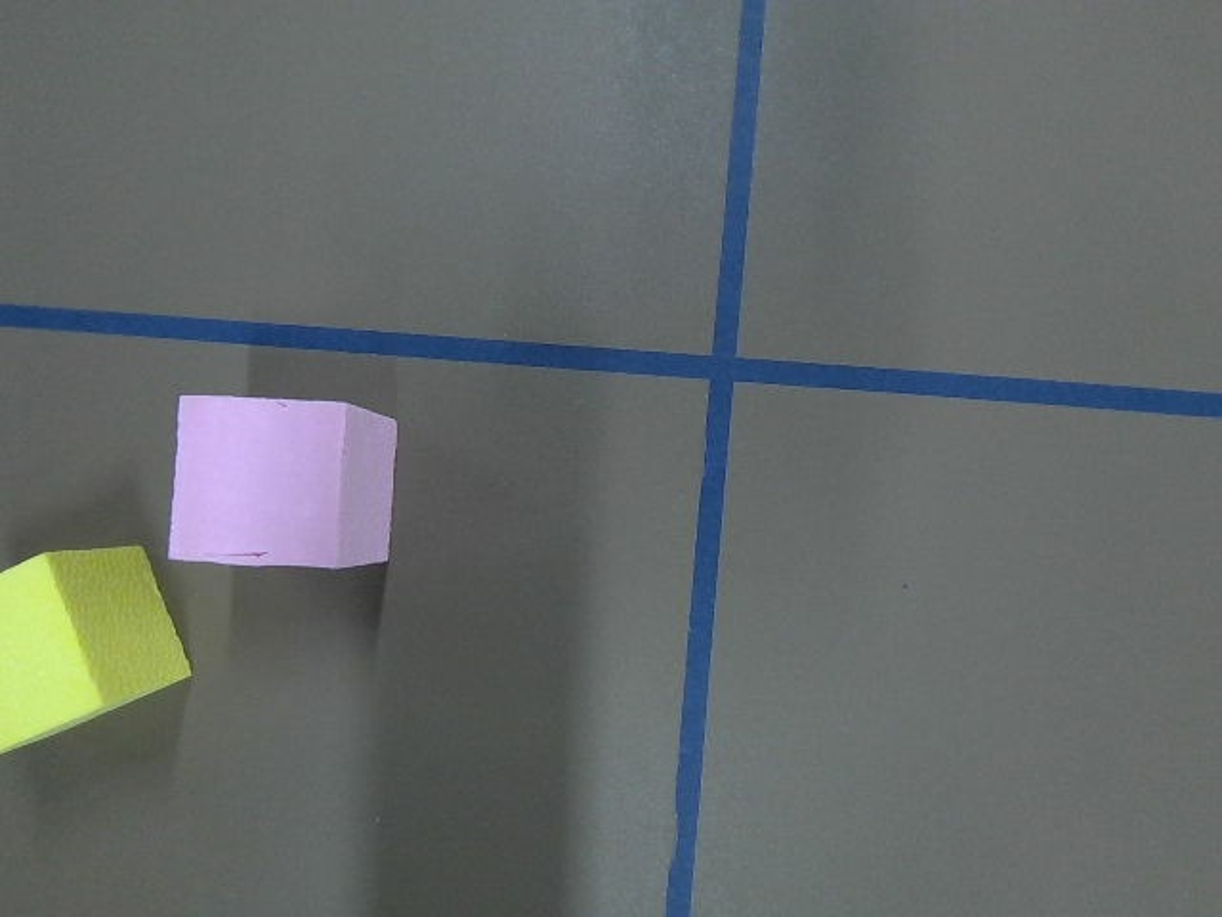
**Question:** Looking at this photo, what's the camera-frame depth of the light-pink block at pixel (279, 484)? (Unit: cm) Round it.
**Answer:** 32 cm.

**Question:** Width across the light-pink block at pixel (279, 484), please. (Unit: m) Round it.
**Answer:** 0.08 m.

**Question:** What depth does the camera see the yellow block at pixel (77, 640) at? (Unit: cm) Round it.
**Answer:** 32 cm.

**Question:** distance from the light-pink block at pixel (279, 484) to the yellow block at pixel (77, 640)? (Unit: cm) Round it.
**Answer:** 9 cm.

